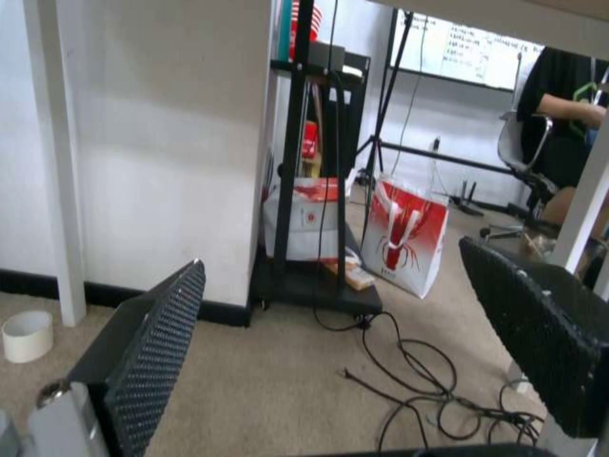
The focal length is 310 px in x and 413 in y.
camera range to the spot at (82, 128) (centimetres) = 73.7
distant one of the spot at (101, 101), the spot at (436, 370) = spot at (436, 370)
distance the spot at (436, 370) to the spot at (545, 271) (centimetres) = 93.2
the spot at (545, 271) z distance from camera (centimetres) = 8.6
